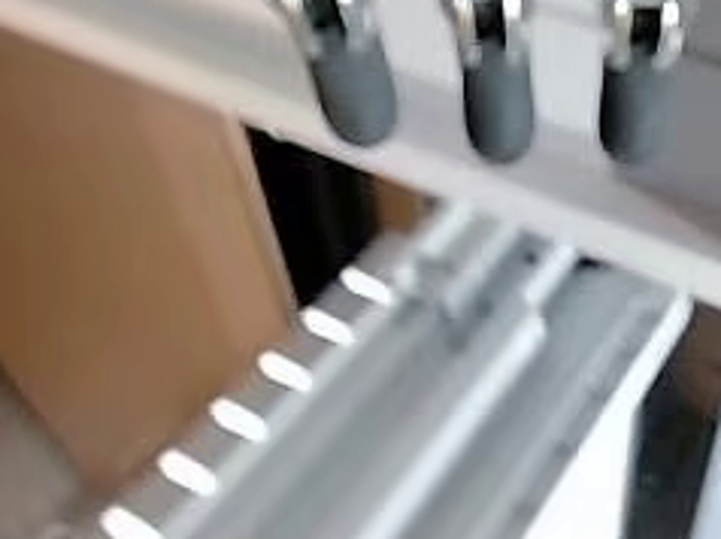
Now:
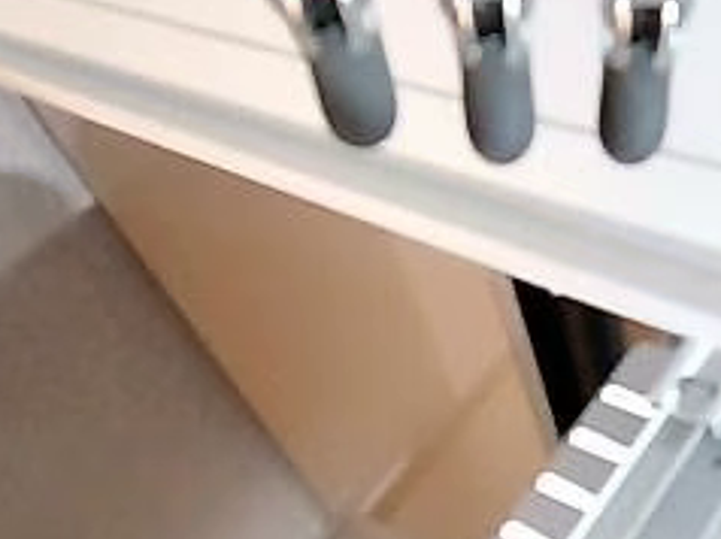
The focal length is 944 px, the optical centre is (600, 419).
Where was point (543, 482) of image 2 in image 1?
[264, 361]
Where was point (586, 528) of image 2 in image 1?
[299, 407]
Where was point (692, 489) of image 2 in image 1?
[421, 370]
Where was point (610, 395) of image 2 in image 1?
[349, 278]
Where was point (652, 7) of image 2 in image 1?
on the gripper
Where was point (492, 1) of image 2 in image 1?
on the gripper
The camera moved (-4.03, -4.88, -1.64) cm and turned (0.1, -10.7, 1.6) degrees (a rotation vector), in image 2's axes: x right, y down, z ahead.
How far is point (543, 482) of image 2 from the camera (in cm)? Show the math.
Same point in image 1: (264, 361)
Lens distortion: small
With the camera's turn undone = (264, 361) rotated by (-0.1, 10.7, -1.6) degrees = (451, 372)
Shift in y = 372 - 482 = -110 px
Pixels from centre = 372 - 419 = -47 px
Depth = (focal length * move down - pixels from centre * move ahead) / shift = (944 * (-4.88) - (-47) * (-1.64)) / (-110) = (-4606.72 - 77.08) / (-110) = -4683.8 / (-110) = 42.6 cm
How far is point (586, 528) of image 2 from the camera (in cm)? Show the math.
Same point in image 1: (299, 407)
Lens distortion: small
With the camera's turn undone = (299, 407) rotated by (-0.1, 10.7, -1.6) degrees = (484, 415)
Shift in y = 415 - 528 = -113 px
Pixels from centre = 415 - 419 = -4 px
Depth = (focal length * move down - pixels from centre * move ahead) / shift = (944 * (-4.88) - (-4) * (-1.64)) / (-113) = (-4606.72 - 6.56) / (-113) = -4613.28 / (-113) = 40.8 cm
